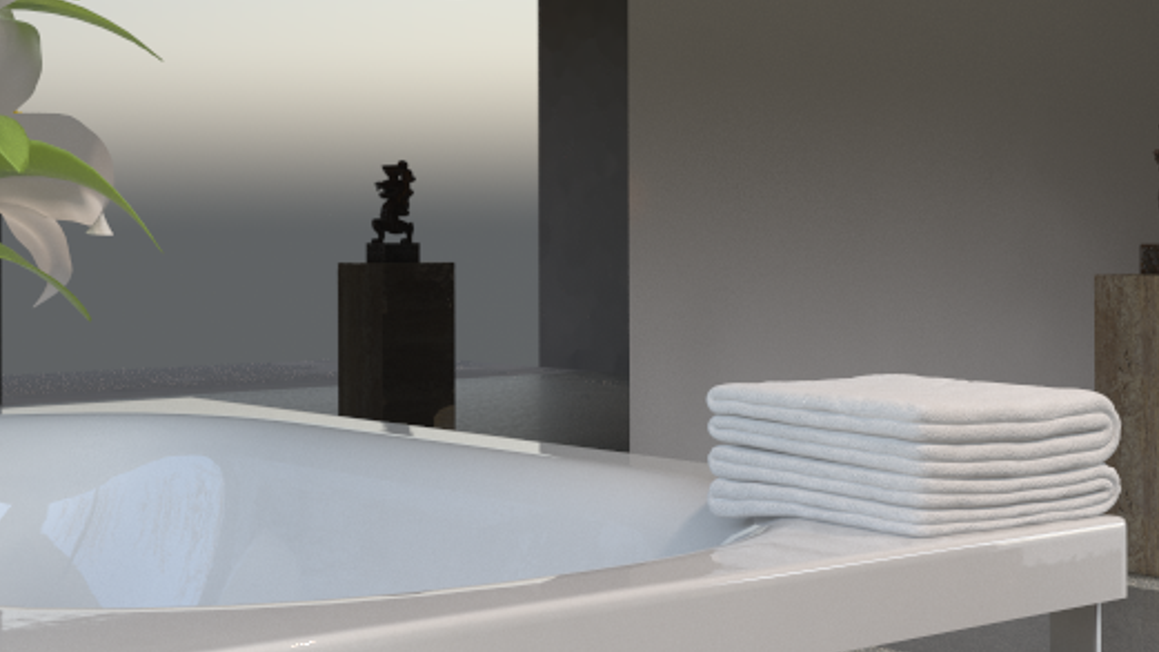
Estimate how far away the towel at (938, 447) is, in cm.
209.1
